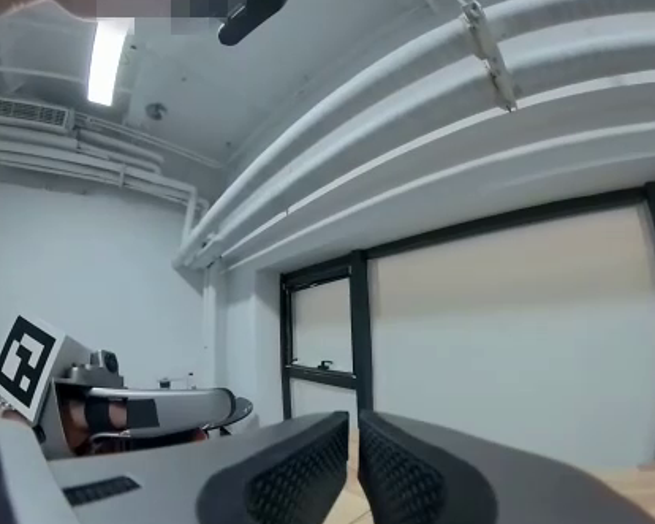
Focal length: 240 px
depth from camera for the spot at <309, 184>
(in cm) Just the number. 118
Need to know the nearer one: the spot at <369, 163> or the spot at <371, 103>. spot at <371, 103>
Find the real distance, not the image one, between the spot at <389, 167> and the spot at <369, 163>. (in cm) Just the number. 10
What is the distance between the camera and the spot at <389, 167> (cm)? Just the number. 108
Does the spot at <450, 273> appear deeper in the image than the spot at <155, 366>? no
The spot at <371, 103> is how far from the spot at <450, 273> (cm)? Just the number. 90
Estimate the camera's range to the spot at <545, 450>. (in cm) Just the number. 62
